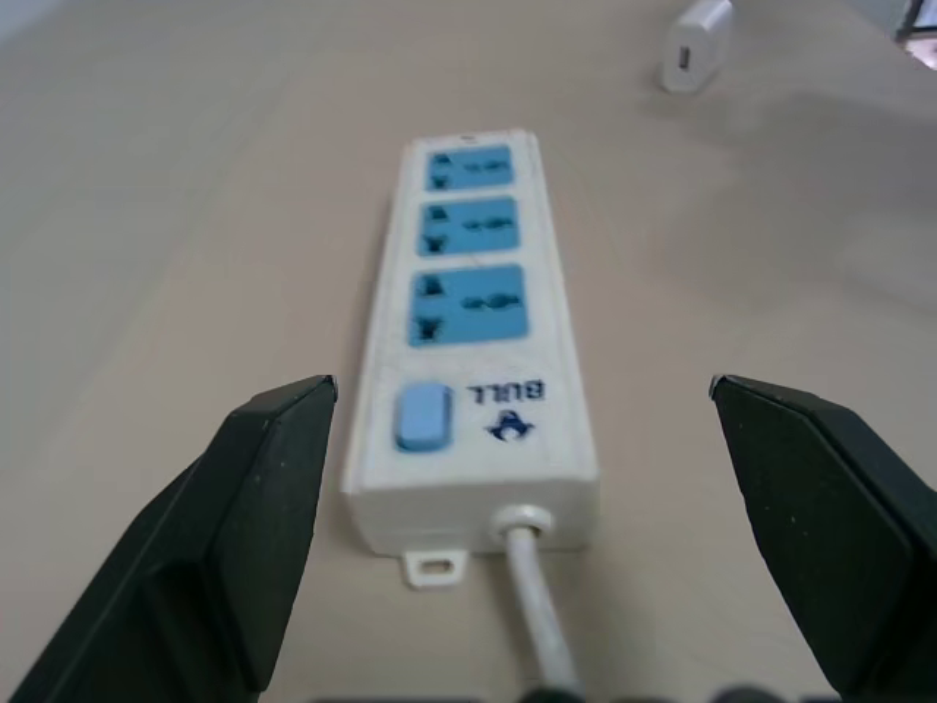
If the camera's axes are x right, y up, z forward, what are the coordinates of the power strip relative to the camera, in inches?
(0.0, -0.9, 5.1)

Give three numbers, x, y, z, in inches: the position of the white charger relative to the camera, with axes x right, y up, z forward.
(4.7, 6.5, 11.7)

